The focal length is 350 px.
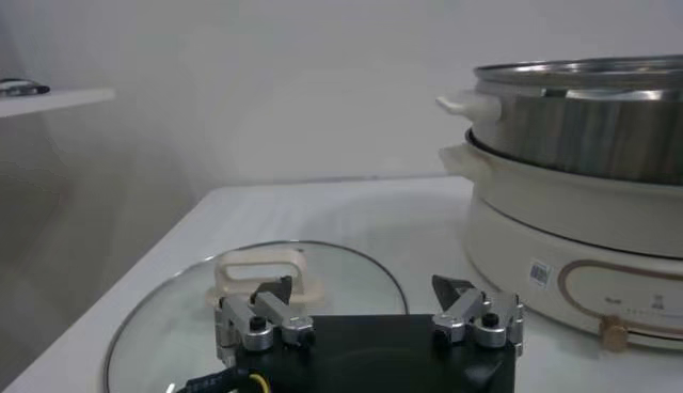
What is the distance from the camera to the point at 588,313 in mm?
292

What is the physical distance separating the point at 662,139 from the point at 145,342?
0.440 m

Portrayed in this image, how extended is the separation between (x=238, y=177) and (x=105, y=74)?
1.001 ft

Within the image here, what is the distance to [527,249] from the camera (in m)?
0.319

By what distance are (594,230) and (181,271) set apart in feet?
1.413

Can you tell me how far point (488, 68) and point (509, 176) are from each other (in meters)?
0.174

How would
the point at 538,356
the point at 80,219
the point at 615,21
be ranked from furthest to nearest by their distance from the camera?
1. the point at 80,219
2. the point at 615,21
3. the point at 538,356

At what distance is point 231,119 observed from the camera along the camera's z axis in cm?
67.9

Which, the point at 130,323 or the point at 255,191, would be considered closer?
the point at 130,323

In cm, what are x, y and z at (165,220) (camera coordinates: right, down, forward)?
(-39.1, 4.5, 76.2)

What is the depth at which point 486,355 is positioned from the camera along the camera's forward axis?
0.463 feet

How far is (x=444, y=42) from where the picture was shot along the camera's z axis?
626mm

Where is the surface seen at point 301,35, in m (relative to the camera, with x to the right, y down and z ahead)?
(-0.077, -0.292, 0.623)

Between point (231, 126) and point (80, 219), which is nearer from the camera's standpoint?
point (231, 126)

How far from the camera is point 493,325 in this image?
0.487ft

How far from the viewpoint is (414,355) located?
14.1cm

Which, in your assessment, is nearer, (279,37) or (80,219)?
(279,37)

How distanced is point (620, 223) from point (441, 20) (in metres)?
0.486

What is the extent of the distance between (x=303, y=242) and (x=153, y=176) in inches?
17.08

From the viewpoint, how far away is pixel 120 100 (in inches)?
26.20

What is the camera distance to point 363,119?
0.679m

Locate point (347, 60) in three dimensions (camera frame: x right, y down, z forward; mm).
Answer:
(4, -254, 638)

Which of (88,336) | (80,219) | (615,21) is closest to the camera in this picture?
(88,336)
